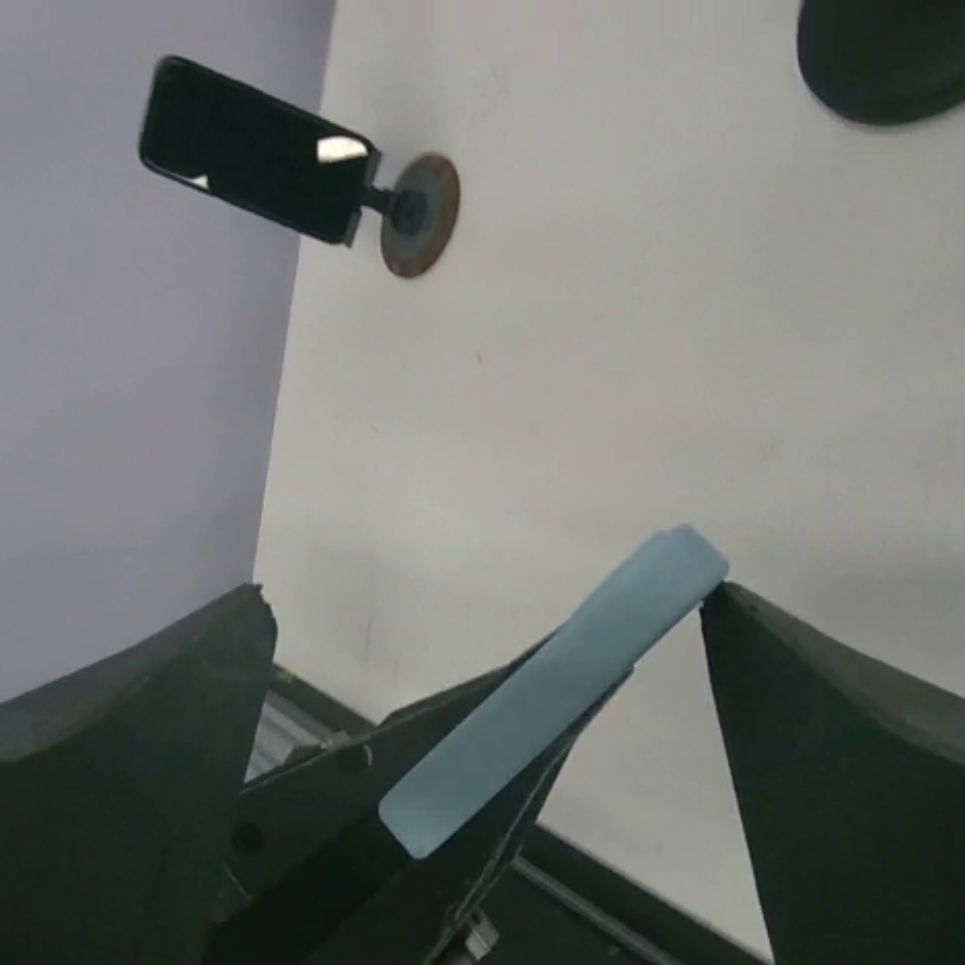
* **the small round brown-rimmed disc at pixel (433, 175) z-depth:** 58.6cm
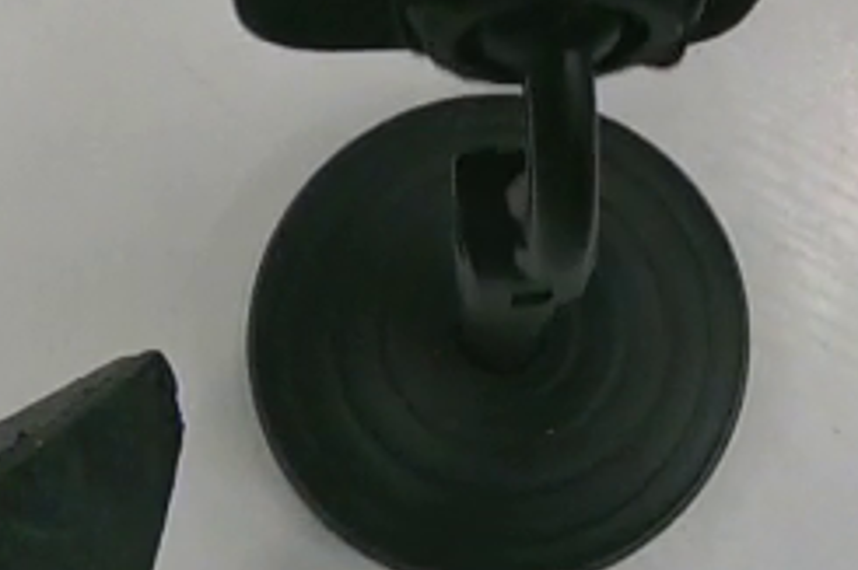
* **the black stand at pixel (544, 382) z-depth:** 30.5cm
